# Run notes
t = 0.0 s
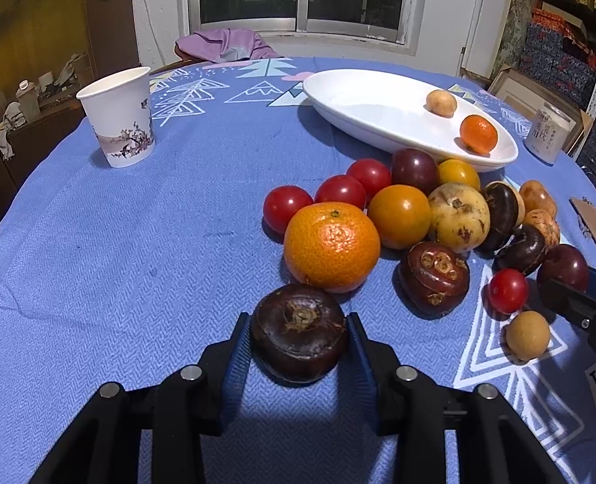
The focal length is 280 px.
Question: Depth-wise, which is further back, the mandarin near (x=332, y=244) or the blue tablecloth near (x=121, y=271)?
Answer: It would be the blue tablecloth.

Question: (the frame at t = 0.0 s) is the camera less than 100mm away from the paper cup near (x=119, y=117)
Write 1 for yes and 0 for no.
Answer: 0

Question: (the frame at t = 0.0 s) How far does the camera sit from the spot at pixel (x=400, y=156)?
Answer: 177mm or so.

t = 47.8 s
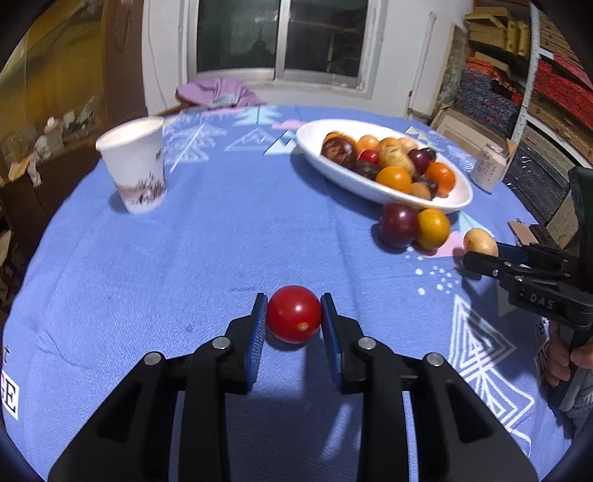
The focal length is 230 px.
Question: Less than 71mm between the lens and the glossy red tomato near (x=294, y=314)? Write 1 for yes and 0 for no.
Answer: 0

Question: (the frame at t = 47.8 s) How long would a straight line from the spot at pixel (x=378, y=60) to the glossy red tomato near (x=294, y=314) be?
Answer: I get 1555mm.

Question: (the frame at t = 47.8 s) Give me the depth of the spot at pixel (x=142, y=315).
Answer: 124mm, roughly.

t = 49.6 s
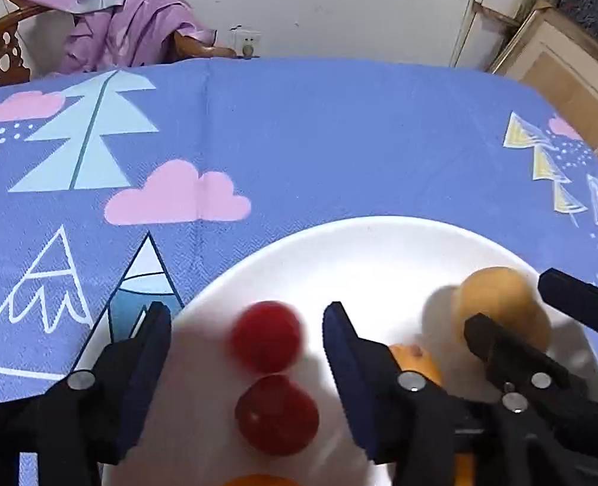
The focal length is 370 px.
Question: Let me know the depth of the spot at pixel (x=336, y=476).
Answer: It's 136mm away.

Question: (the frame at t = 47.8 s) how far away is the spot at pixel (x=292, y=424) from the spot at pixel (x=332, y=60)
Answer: Just about 1610mm.

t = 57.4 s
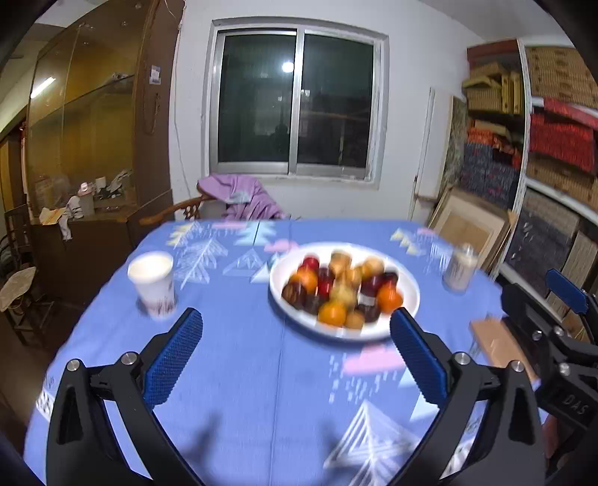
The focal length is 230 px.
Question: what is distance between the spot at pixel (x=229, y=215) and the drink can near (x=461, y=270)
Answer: Somewhere around 1057mm.

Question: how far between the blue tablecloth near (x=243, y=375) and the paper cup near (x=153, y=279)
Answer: Best guess: 171mm.

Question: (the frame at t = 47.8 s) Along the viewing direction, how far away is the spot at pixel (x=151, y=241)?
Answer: I'd say 170mm.

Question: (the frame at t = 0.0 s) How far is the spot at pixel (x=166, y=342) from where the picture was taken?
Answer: The camera is 118mm from the spot at pixel (x=166, y=342).

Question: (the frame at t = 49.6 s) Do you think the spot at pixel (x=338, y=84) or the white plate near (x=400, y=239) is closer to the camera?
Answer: The white plate near (x=400, y=239), I think.

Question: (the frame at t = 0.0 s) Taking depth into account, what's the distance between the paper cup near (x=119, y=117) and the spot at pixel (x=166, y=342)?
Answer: My estimate is 191mm.

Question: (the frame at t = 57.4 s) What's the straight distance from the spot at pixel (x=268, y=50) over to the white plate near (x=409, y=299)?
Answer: Around 1616mm, point to point.

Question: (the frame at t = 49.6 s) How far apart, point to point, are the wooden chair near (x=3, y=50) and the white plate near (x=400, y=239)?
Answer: I get 911mm.

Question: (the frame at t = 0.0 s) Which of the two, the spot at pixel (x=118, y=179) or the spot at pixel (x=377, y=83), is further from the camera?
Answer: The more distant is the spot at pixel (x=377, y=83).

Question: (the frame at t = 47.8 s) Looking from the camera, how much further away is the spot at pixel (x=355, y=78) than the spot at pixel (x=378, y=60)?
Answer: Depth difference is 179mm.

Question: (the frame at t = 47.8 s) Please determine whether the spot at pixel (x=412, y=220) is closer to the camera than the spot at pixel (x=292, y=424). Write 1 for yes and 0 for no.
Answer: 0

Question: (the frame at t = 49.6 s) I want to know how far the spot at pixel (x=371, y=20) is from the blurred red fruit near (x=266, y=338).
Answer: They're about 1202mm apart.

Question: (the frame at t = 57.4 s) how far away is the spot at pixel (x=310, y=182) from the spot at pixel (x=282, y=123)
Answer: approx 436mm

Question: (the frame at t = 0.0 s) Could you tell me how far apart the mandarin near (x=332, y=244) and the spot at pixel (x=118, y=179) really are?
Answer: The distance is about 199mm.

